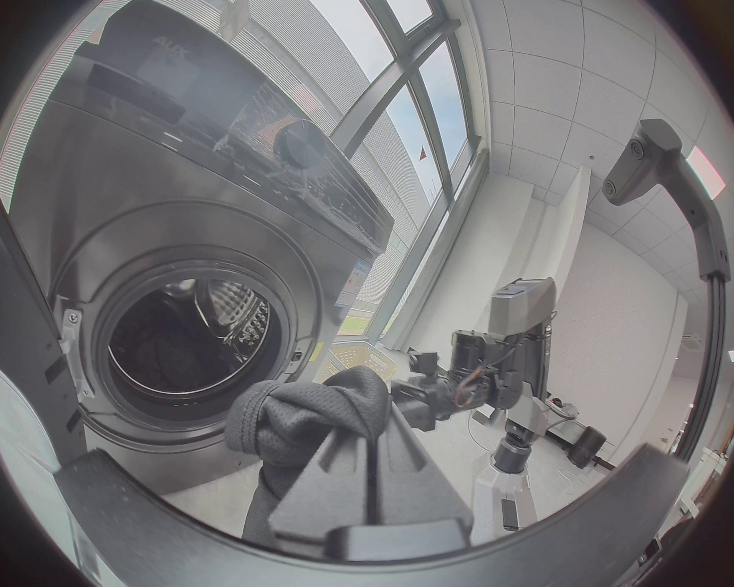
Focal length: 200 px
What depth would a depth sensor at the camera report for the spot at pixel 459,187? 2.12 m.
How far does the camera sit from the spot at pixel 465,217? 2.32 m.
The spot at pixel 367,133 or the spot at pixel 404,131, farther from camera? The spot at pixel 404,131.
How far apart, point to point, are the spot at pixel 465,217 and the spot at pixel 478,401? 2.61 m.
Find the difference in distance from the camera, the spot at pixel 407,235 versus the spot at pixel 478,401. 1.69 m.
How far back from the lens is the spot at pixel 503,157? 1.95 m.
